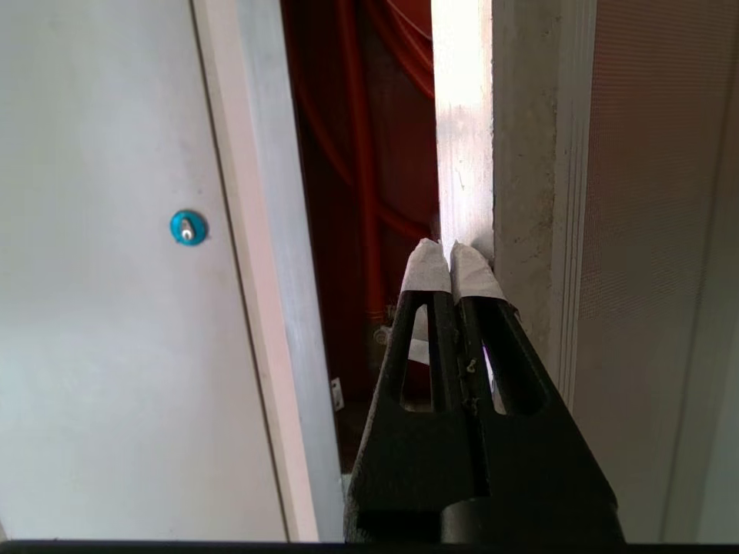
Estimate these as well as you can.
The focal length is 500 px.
Weighing the point at (252, 378) against the point at (214, 72) for camera distance, the nearer is the point at (214, 72).
The depth of the point at (219, 101) exceeds that of the point at (278, 47) by twenty-four centimetres.
The point at (139, 288) lies at roughly seventy-five centimetres from the camera.
Seen from the camera, the point at (52, 138) lies at a depth of sixty-nine centimetres.
The point at (22, 127) appears at a camera distance of sixty-nine centimetres.
The point at (22, 127) and the point at (252, 378) sit about forty-six centimetres from each other.
